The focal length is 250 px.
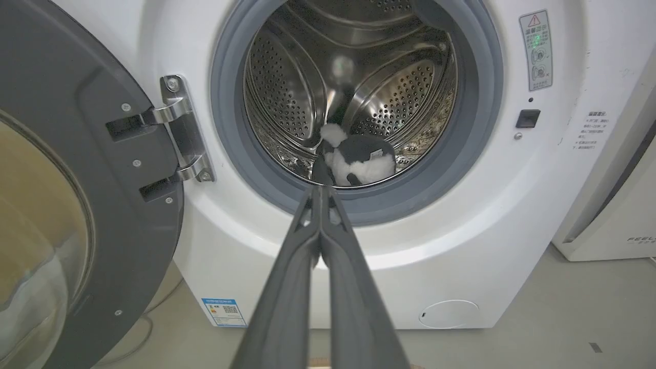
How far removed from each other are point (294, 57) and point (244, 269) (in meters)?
0.499

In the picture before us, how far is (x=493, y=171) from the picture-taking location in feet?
1.097

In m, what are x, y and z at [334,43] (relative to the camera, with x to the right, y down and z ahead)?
(0.024, -0.324, 0.603)

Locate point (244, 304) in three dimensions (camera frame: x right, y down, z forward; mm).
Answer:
(-160, 250, 497)

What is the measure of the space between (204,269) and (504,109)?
510 mm

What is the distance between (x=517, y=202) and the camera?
334mm

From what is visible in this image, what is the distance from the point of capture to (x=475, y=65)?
0.266 metres

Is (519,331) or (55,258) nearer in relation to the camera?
(55,258)

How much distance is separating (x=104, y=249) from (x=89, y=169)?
0.094 m

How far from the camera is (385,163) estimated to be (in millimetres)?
527

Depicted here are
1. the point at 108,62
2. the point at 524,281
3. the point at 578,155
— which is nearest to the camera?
the point at 108,62

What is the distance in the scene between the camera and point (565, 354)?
0.490m

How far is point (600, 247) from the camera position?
0.620 m

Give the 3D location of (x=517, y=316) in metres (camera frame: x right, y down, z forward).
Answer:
(0.447, 0.321, 0.565)

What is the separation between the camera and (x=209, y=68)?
0.283 m

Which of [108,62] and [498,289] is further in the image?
[498,289]

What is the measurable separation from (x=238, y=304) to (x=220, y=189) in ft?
0.884

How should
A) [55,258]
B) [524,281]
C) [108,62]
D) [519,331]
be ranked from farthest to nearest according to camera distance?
[519,331] > [524,281] > [108,62] > [55,258]

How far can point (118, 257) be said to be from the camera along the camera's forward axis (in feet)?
0.925

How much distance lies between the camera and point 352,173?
21.39 inches

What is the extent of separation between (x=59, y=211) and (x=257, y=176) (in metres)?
0.202

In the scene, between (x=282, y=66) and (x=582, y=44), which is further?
(x=282, y=66)

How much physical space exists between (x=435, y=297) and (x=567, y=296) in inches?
16.69
